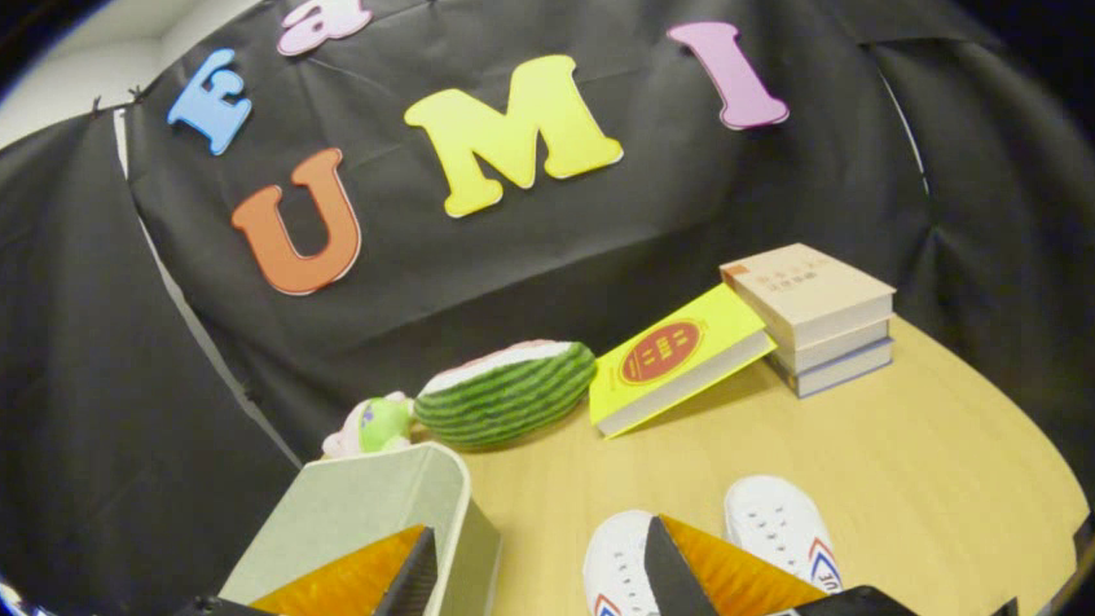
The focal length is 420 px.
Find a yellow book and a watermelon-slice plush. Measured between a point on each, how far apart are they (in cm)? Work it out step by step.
Yellow book: pixel (673, 360), depth ~ 56.4 cm
Watermelon-slice plush: pixel (505, 390), depth ~ 59.1 cm
Difference across the image ~ 24.1 cm
Depth difference = 59.1 - 56.4 = 2.7 cm
Straight-line distance = sqrt(difference across the image**2 + depth difference**2) = sqrt(24.1**2 + 2.7**2) = 24.3 cm
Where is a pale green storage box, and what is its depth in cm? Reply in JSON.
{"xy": [350, 513], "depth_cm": 48.8}
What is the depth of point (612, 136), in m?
0.653
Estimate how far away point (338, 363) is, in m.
0.881
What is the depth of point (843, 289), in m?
0.453
